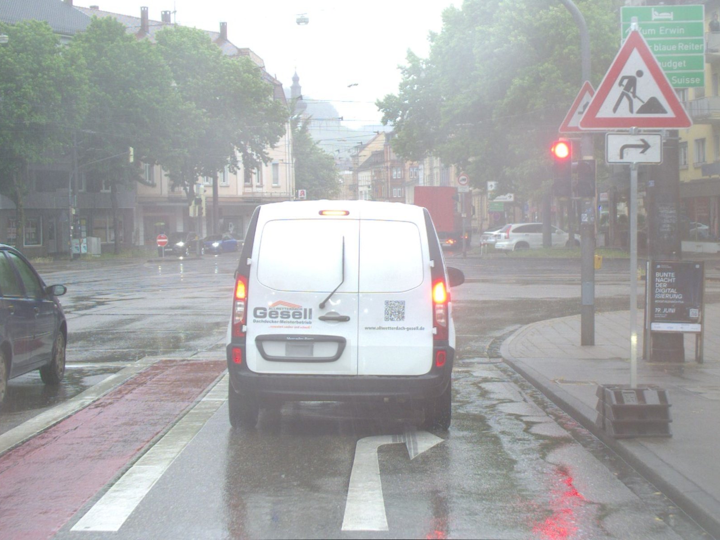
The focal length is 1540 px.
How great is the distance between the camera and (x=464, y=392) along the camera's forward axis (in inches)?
450

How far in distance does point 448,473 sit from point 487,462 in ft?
3.01

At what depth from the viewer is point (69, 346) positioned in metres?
15.4

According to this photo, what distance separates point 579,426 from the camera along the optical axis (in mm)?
11191

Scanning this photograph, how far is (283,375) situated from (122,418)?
7.89ft

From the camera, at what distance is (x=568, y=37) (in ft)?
62.9

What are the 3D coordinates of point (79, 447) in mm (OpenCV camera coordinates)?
(-2014, 1261, 11084)

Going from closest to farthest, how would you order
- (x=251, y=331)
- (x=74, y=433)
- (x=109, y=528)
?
(x=109, y=528)
(x=251, y=331)
(x=74, y=433)

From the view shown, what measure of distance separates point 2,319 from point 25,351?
2.78 feet

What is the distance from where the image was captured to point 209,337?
11.5 metres

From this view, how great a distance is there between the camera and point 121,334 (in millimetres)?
13204

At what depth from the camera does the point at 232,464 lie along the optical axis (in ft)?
35.4

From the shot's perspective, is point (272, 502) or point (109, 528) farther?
point (272, 502)

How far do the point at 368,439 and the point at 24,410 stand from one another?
331cm

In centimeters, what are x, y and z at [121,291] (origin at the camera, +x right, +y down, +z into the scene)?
(-205, 18, 1327)

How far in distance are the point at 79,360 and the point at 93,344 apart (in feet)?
0.69

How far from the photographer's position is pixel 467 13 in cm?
1919

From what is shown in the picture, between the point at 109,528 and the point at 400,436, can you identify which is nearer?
the point at 109,528

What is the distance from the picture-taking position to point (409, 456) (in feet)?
37.1

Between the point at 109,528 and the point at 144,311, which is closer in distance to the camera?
the point at 109,528

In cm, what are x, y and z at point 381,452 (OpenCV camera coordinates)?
(16, 131, 1118)

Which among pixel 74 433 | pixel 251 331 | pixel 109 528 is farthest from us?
pixel 74 433

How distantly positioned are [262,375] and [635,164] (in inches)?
123
